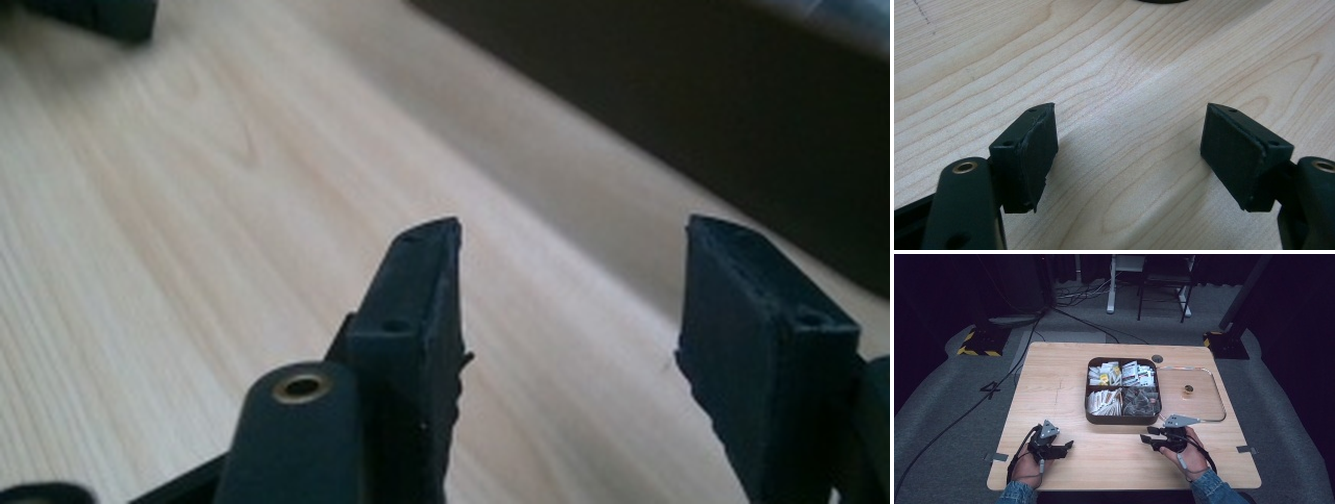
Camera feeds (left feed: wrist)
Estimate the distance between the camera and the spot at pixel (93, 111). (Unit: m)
0.255
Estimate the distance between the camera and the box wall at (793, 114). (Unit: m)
0.118
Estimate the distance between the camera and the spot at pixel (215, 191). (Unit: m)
0.213
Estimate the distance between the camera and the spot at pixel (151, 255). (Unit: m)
0.204
